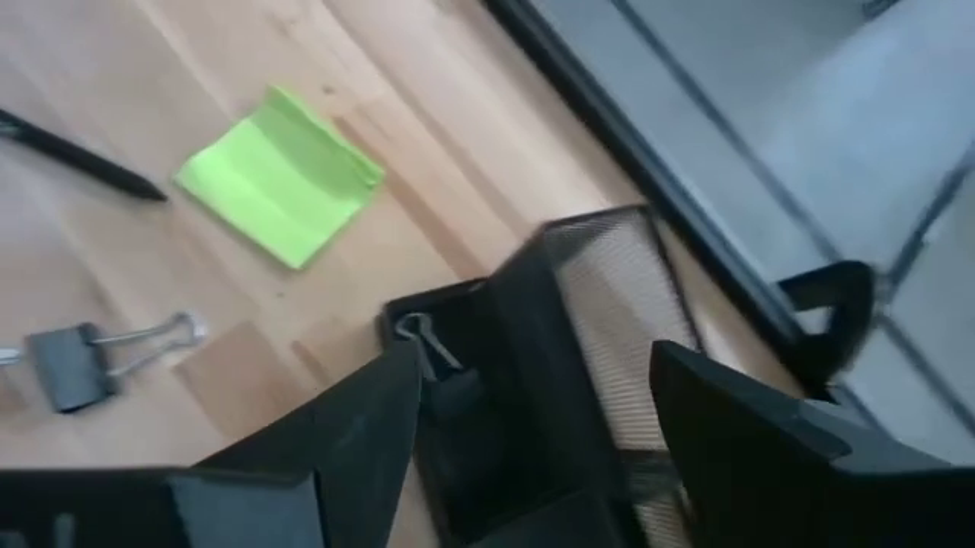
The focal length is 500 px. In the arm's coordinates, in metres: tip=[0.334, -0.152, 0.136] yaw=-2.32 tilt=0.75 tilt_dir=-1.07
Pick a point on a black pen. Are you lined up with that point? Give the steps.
Black pen: at (19, 130)
Going straight down, the gripper lands at: (438, 406)
Offset right in the image ≈ -0.191 m
Offset up in the image ≈ 0.112 m
Image right, in the arm's axes = (cos(yaw), sin(yaw)) = (cos(-2.32), sin(-2.32)) = (-0.681, -0.732)
Image up, in the arm's axes = (-sin(yaw), cos(yaw)) = (0.732, -0.681)
Move = offset right · image right + offset up · image up = -0.191 · (-0.681, -0.732) + 0.112 · (0.732, -0.681) = (0.212, 0.064) m
Target = tip + move = (0.334, -0.152) + (0.212, 0.064) = (0.546, -0.088) m
Distance to move = √(0.212² + 0.064²) = 0.221 m
Lined up (within 0.02 m)? 0.221 ≥ 0.02, so no
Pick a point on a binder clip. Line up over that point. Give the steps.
Binder clip: at (79, 375)
Going straight down, the gripper lands at: (438, 406)
Offset right in the image ≈ -0.148 m
Offset up in the image ≈ 0.009 m
Image right, in the arm's axes = (cos(yaw), sin(yaw)) = (cos(-2.32), sin(-2.32)) = (-0.681, -0.732)
Image up, in the arm's axes = (-sin(yaw), cos(yaw)) = (0.732, -0.681)
Move = offset right · image right + offset up · image up = -0.148 · (-0.681, -0.732) + 0.009 · (0.732, -0.681) = (0.107, 0.102) m
Target = tip + move = (0.334, -0.152) + (0.107, 0.102) = (0.441, -0.050) m
Distance to move = √(0.107² + 0.102²) = 0.148 m
Lined up already (within 0.02 m)? 0.148 ≥ 0.02, so no
